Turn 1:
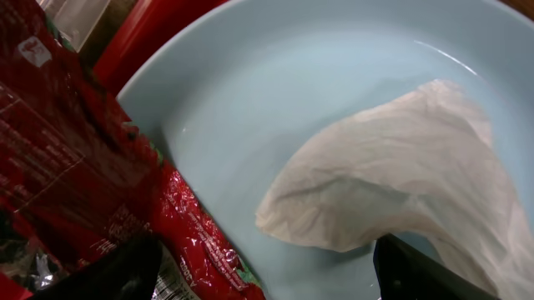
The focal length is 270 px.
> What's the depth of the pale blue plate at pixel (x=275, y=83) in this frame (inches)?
Somewhere near 4.0 in.
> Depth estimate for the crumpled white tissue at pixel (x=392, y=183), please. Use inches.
Its depth is about 3.9 in.
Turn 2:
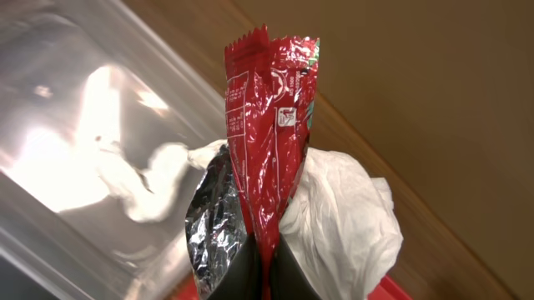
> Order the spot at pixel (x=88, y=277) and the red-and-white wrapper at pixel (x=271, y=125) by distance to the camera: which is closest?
The closer one is the red-and-white wrapper at pixel (x=271, y=125).
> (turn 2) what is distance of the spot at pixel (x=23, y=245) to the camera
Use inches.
Its depth is about 10.1 in.
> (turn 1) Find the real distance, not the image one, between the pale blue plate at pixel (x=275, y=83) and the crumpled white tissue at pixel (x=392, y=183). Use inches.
Best guess: 2.2 in.
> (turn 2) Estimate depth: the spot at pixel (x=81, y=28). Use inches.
Roughly 12.4 in from the viewpoint.
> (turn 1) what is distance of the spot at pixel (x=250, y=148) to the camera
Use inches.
The depth is 4.0 in.
